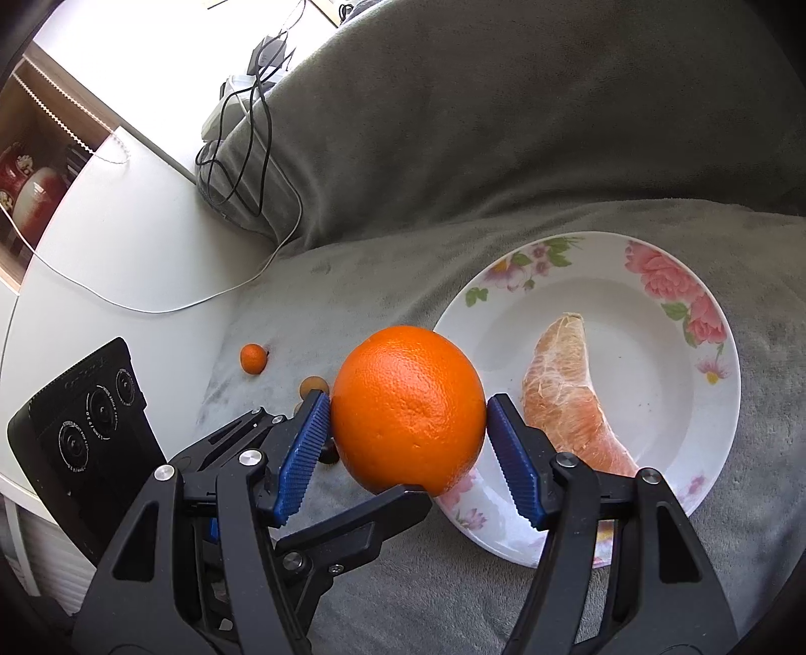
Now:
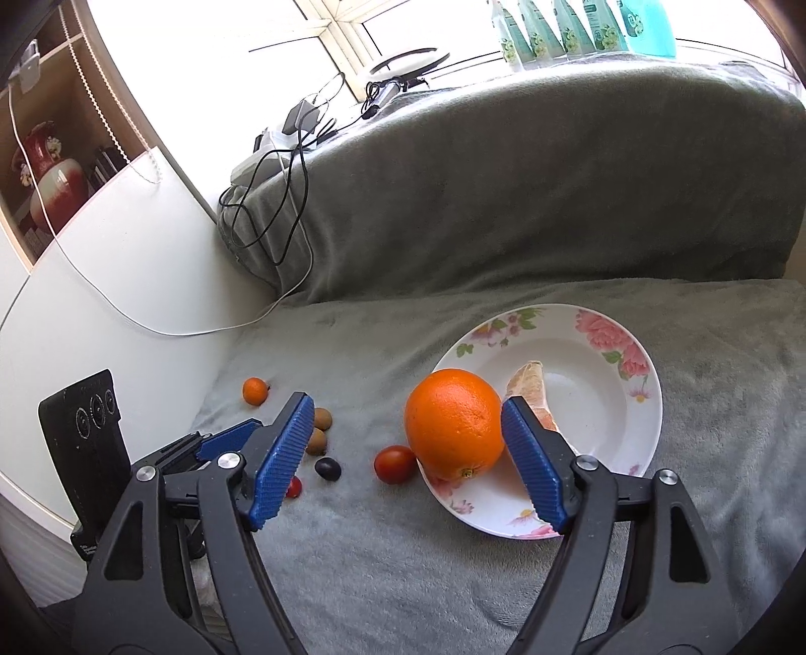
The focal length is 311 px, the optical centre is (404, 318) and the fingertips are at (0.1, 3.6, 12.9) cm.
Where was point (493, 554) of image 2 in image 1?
[510, 568]
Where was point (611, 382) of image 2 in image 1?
[675, 347]
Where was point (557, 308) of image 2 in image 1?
[597, 237]
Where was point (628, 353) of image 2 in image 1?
[697, 308]
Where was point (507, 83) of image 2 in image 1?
out of view
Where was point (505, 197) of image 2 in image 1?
[512, 94]
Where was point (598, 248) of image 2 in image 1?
[642, 159]
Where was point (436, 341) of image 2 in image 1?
[443, 284]
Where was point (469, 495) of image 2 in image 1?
[480, 503]
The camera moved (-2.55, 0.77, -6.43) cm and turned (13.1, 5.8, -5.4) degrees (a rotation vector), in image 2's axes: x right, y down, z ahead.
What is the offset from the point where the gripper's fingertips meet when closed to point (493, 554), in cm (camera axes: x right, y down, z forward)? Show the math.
Match in image 1: (510, 568)
Lens distortion: too large to triangulate
Depth by eye ≈ 15.4 cm
Right of the camera ≈ 5.8 cm
Down from the camera ≈ 15.5 cm
From the fingertips = (right, down, depth) − fingertips = (5.8, 15.5, 15.4) − (0.1, 3.6, 12.9) = (5.7, 11.9, 2.5) cm
Between the fingers? no
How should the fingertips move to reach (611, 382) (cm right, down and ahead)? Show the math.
Match in image 1: (675, 347)
Lens distortion: significant, but it mostly cancels in the depth
Without the rotation = (675, 347) rotated by (-13.1, -5.8, 5.4) degrees = (630, 440)
Disparity in y = 440 − 382 = 58 px
Pixels from centre = 440 − 318 = 122 px
Depth = (focal length × move down − pixels from centre × move ahead) / disparity = (311 × 0.77 − 122 × (-6.43)) / 58 = (239.47 − (-784.46)) / 58 = 1023.93 / 58 = 17.7 cm
Right of the camera ≈ 14.3 cm
Down from the camera ≈ 4.4 cm
From the fingertips = (right, down, depth) − fingertips = (14.3, 4.4, 17.7) − (0.1, 3.6, 12.9) = (14.2, 0.8, 4.8) cm
Between the fingers? no
